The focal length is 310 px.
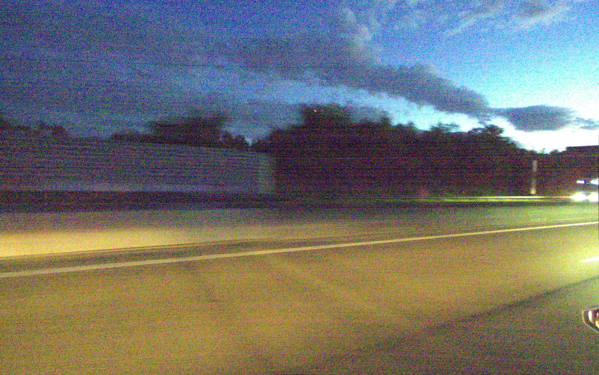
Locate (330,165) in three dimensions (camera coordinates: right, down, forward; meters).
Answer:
(3.42, -2.77, 37.08)

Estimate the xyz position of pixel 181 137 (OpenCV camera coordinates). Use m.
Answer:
(-12.27, -5.10, 31.42)

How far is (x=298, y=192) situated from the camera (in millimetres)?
33812

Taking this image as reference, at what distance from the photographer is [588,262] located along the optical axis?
6839 mm

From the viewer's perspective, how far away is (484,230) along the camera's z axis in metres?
11.9

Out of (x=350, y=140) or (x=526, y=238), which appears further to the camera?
(x=350, y=140)

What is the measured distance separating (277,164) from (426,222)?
28186 mm

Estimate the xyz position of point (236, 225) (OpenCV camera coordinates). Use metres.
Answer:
(-1.72, 0.88, 8.00)

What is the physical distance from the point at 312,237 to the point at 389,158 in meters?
35.6

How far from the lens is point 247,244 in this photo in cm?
781

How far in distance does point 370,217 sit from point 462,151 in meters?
48.2

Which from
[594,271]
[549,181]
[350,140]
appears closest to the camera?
[594,271]

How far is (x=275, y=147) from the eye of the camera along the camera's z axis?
123 ft

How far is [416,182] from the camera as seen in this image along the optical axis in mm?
47210

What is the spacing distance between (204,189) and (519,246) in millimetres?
22810

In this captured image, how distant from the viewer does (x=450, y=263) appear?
6.34 meters

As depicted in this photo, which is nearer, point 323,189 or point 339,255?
point 339,255

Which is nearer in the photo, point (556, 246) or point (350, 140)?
point (556, 246)

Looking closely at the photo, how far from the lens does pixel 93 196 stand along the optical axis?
22.3 meters

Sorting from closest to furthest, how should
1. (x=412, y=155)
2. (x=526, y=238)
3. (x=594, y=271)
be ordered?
(x=594, y=271), (x=526, y=238), (x=412, y=155)

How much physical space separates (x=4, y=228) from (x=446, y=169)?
52536 millimetres

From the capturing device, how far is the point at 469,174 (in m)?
51.3

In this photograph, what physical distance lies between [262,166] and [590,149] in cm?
5902
